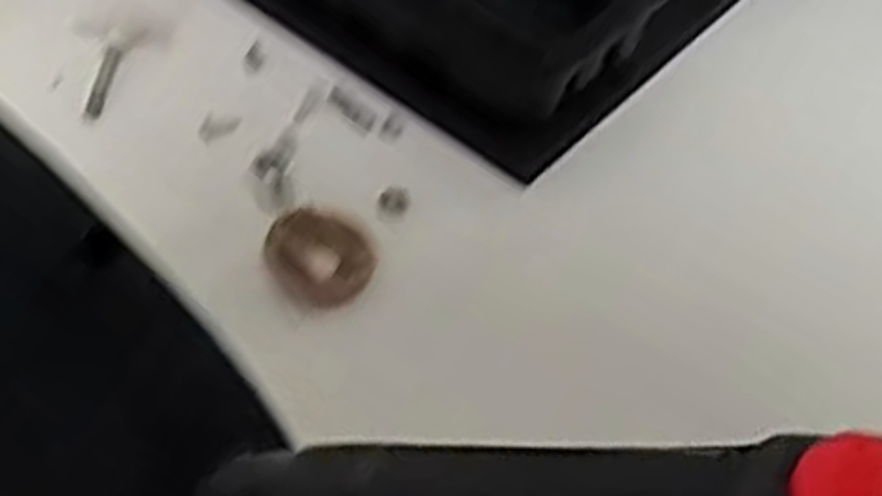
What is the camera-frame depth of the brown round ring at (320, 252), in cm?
40.7
